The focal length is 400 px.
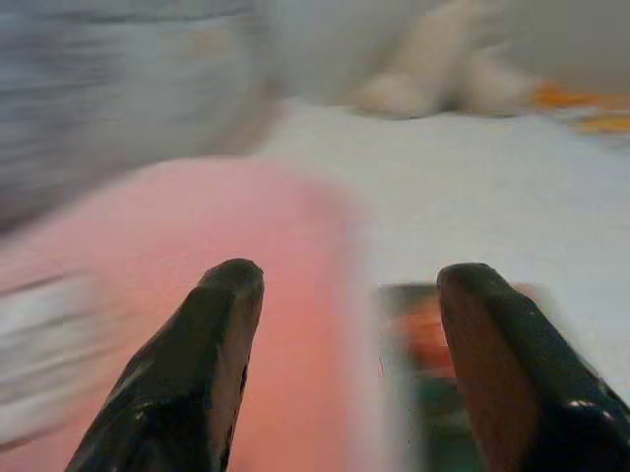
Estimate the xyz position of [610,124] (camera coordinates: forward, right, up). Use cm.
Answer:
(99.1, 72.3, 28.0)

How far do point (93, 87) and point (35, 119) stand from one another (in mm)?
88

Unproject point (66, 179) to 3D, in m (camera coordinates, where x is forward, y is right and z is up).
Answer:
(0.350, -0.219, 0.051)

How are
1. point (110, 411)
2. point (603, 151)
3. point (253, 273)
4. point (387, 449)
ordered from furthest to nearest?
point (603, 151) → point (387, 449) → point (253, 273) → point (110, 411)

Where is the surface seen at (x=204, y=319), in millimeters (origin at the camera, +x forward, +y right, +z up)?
(70, -20, -14)

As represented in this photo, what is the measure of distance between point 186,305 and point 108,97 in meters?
0.42

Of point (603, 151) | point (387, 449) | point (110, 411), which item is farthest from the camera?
point (603, 151)

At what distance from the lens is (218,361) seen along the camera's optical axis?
63 millimetres

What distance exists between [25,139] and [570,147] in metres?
0.96

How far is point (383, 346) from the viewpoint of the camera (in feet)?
1.17

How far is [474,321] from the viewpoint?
82mm

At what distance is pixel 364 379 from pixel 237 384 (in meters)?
0.27

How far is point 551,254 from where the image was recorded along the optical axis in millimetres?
499

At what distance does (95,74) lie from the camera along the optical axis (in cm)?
40.2

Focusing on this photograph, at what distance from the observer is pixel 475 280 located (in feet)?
0.29

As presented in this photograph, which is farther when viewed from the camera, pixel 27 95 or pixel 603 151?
pixel 603 151

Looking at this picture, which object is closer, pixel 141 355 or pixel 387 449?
pixel 141 355

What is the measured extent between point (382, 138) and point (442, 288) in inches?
33.33

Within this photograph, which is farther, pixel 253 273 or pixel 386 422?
pixel 386 422

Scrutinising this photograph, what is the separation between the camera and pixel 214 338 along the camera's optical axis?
6.5 centimetres

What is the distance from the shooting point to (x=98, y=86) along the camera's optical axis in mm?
404

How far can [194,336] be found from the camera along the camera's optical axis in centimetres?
6.6

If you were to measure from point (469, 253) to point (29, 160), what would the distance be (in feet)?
1.51
